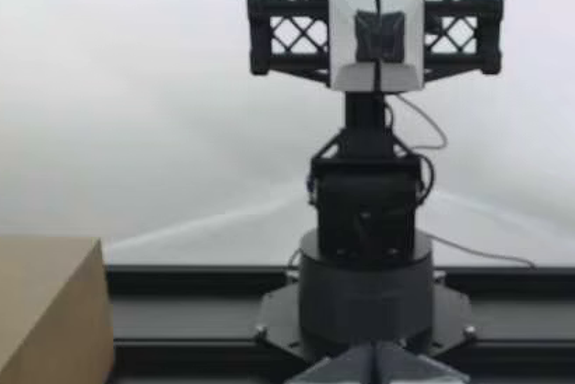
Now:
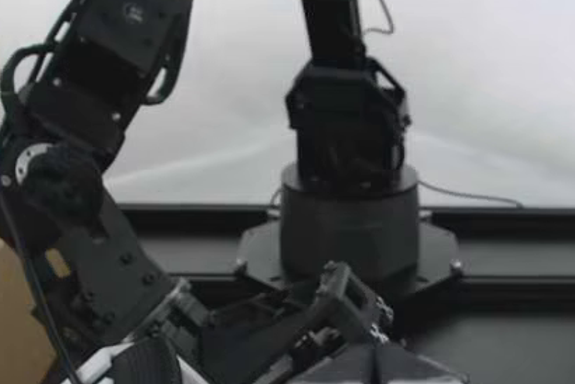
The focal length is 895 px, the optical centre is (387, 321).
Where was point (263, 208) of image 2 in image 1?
[282, 269]
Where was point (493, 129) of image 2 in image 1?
[505, 191]
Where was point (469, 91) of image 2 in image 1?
[481, 155]
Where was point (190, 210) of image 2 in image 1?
[211, 272]
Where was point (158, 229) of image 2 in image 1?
[180, 290]
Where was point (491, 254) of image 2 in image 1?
[504, 315]
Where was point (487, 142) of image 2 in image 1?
[499, 203]
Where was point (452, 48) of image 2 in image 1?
[465, 114]
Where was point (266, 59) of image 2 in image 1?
[284, 123]
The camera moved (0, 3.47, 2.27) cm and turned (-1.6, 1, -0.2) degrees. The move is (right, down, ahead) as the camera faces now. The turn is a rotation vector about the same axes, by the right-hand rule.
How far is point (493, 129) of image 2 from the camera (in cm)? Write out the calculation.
In image 1: (505, 191)
Lens distortion: small
Without the rotation = (505, 191) rotated by (1.6, -1, 0.2) degrees = (490, 166)
Parallax in y = 166 − 129 = 37 px
Pixels from centre = 166 − 321 = -155 px
Depth = (focal length × move down − pixels from centre × move ahead) / parallax = (895 × 3.47 − (-155) × 2.27) / 37 = (3105.65 − (-351.85)) / 37 = 3457.5 / 37 = 93.4 cm
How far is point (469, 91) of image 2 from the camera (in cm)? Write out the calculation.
In image 1: (481, 155)
Lens distortion: small
Without the rotation = (481, 155) rotated by (1.6, -1, 0.2) degrees = (466, 130)
Parallax in y = 130 − 91 = 39 px
Pixels from centre = 130 − 321 = -191 px
Depth = (focal length × move down − pixels from centre × move ahead) / parallax = (895 × 3.47 − (-191) × 2.27) / 39 = (3105.65 − (-433.57)) / 39 = 3539.22 / 39 = 90.7 cm
